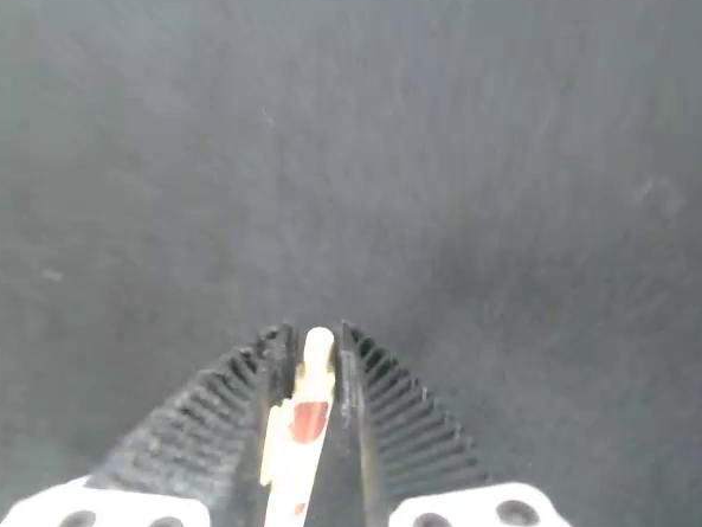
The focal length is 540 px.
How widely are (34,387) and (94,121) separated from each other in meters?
0.103

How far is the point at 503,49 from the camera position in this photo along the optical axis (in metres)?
0.179

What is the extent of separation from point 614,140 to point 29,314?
21.8 cm

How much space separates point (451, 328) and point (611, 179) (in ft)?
0.241

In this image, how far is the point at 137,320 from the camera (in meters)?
0.198

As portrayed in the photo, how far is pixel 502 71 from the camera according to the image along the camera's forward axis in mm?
180

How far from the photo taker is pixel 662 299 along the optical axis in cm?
18.5

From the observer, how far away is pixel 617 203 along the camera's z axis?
0.182 meters

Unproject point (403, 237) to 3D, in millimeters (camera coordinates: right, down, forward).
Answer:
(18, -9, 188)

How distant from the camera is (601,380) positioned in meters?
0.189

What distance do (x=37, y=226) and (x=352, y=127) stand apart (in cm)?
12.1

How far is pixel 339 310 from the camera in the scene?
0.632ft

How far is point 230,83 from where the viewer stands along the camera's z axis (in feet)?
0.612

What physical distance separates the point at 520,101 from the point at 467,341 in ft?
0.276

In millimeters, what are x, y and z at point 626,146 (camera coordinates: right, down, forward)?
(92, -39, 180)

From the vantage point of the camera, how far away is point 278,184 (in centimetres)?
18.9

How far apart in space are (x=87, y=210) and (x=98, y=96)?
0.041 m

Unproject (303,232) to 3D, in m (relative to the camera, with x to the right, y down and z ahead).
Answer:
(-0.017, -0.011, 0.191)
